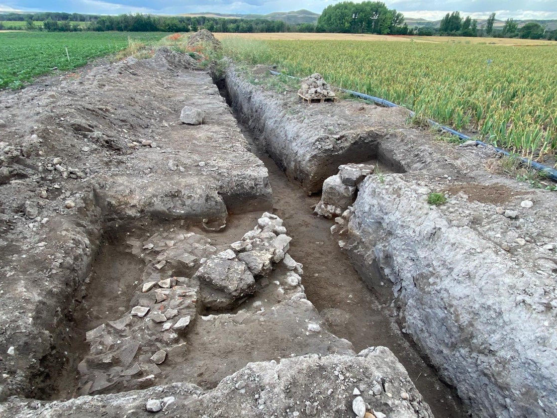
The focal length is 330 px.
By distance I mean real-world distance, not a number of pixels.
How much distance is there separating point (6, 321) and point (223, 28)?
4604 centimetres

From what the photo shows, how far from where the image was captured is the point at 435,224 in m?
3.67

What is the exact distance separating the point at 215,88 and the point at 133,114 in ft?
15.8

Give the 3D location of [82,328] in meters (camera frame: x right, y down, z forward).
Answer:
(-1.95, 1.19, 3.33)

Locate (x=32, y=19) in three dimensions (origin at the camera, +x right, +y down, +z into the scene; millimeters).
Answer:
(-38672, -29785, 52429)

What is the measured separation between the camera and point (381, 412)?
7.19 ft

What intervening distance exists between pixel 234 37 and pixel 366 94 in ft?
63.3

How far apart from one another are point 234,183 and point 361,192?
2.03m

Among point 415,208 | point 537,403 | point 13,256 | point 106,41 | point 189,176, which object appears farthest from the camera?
point 106,41

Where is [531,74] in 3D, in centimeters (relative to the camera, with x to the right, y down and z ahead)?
(735, -391, 969)

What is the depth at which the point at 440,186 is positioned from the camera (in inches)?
171

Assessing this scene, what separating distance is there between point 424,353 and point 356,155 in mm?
4044

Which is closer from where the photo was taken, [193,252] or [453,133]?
[193,252]

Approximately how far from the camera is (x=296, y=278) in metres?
4.21

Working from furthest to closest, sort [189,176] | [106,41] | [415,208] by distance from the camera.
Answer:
1. [106,41]
2. [189,176]
3. [415,208]

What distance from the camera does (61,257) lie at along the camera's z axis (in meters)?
3.44

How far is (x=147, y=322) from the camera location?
326cm

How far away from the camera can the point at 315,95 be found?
828cm

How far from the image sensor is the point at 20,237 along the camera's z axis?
354cm

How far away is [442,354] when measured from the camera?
3.33 metres

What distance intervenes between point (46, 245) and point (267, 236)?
253 centimetres

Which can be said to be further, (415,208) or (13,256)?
(415,208)

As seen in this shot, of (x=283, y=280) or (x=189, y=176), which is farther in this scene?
(x=189, y=176)
